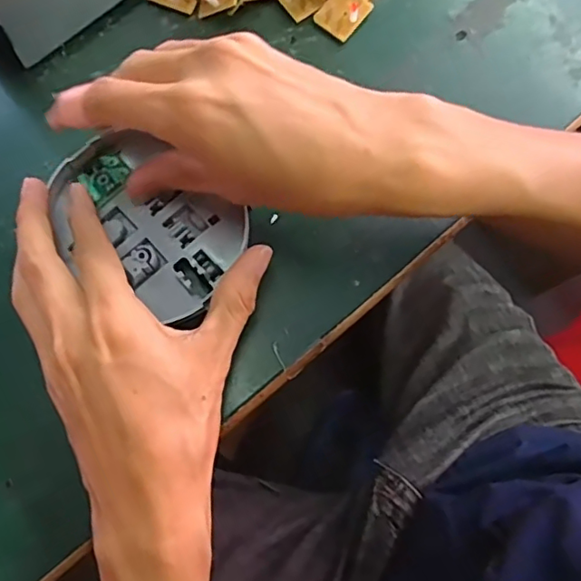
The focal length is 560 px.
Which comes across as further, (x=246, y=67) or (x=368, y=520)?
(x=368, y=520)

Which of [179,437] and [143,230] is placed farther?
[143,230]

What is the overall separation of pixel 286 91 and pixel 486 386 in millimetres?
373

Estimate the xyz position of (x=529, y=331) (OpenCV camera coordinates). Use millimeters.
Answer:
(232, 41, 558)

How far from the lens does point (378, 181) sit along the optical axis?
238mm

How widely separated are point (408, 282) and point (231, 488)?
271 millimetres

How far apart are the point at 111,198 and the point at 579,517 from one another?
0.338 m

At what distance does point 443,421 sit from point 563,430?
0.102m

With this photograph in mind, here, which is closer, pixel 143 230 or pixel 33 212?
pixel 33 212

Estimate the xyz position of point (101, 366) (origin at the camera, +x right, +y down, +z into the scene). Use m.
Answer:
(-0.080, 0.032, 0.232)

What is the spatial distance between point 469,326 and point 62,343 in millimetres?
406

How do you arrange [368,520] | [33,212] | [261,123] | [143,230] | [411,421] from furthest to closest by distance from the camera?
[411,421] → [368,520] → [143,230] → [33,212] → [261,123]

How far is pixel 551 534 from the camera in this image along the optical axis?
1.134 ft

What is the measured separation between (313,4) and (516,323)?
1.168 feet

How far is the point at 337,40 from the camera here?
0.348 metres

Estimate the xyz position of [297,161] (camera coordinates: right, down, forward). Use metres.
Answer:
(0.003, -0.051, 0.231)

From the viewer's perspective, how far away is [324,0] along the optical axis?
34.7cm

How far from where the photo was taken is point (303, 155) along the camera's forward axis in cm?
23.1

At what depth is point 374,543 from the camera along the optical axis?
450mm

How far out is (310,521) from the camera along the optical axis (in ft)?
1.581

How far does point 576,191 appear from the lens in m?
0.253

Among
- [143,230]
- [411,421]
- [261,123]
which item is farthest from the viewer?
[411,421]

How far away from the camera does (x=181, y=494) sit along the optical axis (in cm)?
23.5
